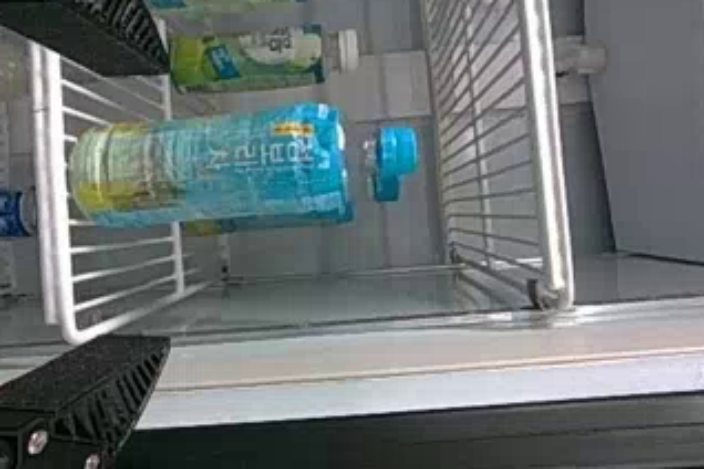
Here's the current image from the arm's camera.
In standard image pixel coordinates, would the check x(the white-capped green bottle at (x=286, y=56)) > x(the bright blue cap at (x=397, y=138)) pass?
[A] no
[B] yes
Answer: A
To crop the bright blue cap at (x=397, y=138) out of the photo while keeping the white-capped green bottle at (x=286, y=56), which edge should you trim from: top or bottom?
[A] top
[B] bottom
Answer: B
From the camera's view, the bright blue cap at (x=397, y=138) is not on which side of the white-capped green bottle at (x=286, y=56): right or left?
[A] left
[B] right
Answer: A
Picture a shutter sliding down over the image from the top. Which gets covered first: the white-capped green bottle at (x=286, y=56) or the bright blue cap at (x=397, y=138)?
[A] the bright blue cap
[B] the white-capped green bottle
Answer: B
